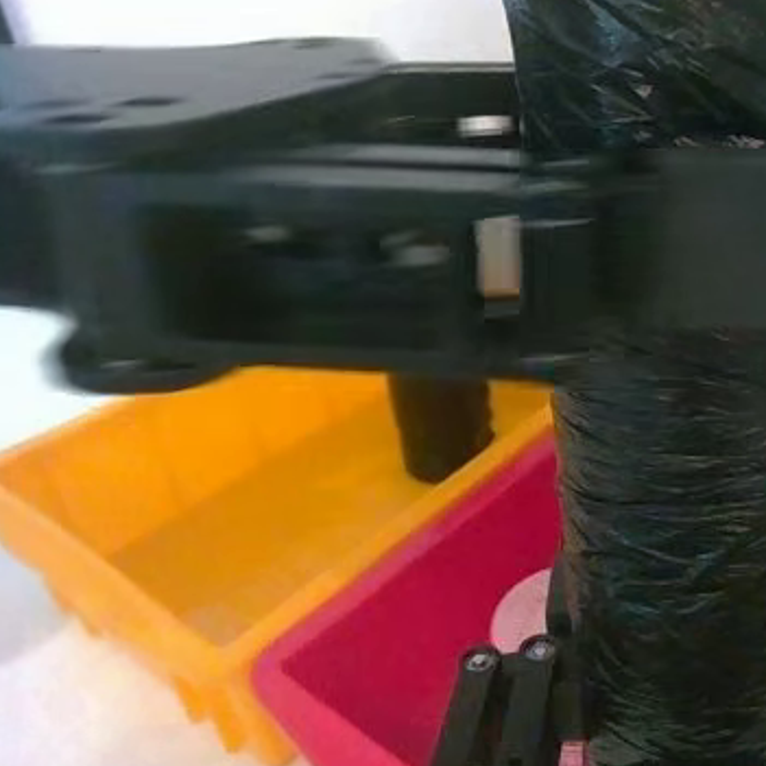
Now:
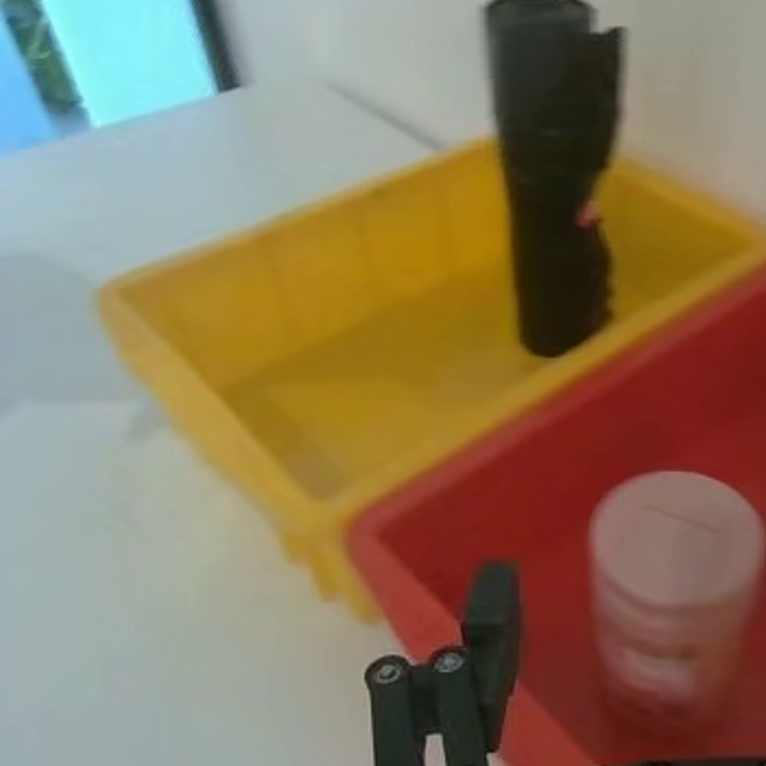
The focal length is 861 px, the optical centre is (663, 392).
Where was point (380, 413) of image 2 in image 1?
[274, 562]
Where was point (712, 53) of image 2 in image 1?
hidden
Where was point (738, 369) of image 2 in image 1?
hidden
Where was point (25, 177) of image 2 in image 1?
out of view
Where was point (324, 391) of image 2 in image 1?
[213, 547]
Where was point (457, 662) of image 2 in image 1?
on the gripper
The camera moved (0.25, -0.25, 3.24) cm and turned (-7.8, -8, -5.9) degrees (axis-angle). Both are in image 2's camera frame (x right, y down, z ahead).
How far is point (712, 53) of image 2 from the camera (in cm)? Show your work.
Match in image 1: hidden, so can't triangulate
Depth ≈ 40.6 cm
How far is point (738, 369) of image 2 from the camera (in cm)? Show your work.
Match in image 1: hidden, so can't triangulate
Depth ≈ 39.2 cm
